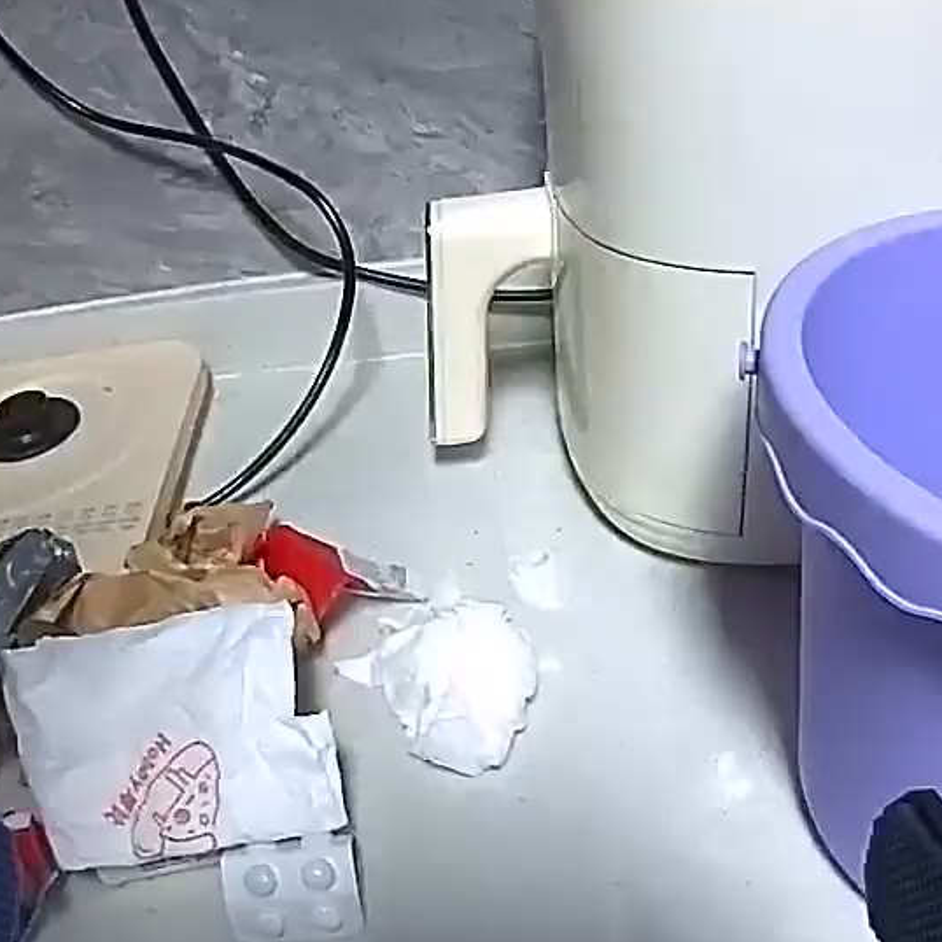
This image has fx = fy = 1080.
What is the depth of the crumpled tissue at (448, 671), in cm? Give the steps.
Real size: about 5.5 cm
Opposite edges: (398, 722), (507, 613)
Size in pixels = sqrt((507 - 398)^2 + (722 - 613)^2) = 154 px
Distance = focal length * real size / size in pixels = 1080 * 5.5 / 154 = 38.6 cm
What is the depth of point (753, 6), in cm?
29.6
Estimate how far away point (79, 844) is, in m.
0.318
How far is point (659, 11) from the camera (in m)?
0.308
